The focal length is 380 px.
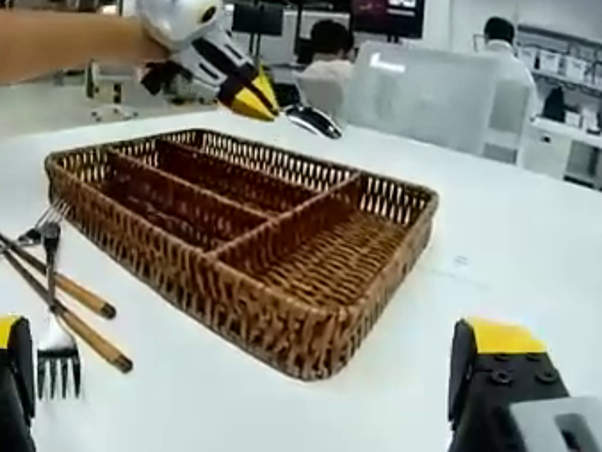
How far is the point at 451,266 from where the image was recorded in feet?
1.189

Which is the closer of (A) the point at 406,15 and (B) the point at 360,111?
(B) the point at 360,111

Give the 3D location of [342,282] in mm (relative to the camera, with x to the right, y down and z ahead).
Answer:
(34, 46, 304)

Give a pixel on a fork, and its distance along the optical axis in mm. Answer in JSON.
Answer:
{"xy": [57, 339], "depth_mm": 199}

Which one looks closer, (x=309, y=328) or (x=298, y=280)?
(x=309, y=328)

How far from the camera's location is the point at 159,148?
46.4cm

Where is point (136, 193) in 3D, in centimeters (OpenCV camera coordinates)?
(-17.6, -3.2, 37.6)

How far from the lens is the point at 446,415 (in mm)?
207

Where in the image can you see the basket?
(244, 232)

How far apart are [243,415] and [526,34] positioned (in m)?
5.178

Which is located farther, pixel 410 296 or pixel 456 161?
pixel 456 161

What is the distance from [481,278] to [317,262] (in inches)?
6.77

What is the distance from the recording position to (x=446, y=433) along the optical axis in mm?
194

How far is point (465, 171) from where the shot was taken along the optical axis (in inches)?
28.31

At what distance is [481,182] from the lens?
2.140 feet

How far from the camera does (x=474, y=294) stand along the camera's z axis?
323 millimetres

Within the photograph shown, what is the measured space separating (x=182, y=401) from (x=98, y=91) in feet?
15.128

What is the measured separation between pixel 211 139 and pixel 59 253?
297mm

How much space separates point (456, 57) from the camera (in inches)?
36.65
